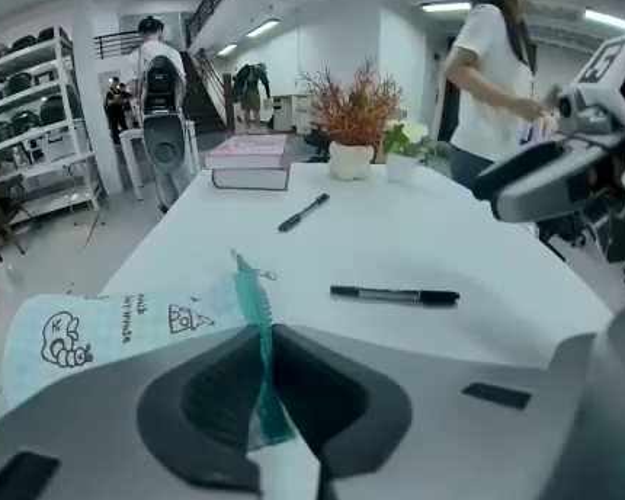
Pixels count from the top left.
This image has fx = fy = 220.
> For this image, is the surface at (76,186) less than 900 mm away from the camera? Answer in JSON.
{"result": false}
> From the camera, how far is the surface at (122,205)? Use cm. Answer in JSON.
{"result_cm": 173.9}
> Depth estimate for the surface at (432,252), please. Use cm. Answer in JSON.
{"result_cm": 30.2}
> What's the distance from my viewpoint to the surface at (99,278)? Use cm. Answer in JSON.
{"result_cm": 101.8}
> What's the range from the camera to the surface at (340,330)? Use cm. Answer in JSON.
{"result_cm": 19.4}
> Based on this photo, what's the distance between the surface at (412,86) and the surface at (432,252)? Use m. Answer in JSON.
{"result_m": 4.096}
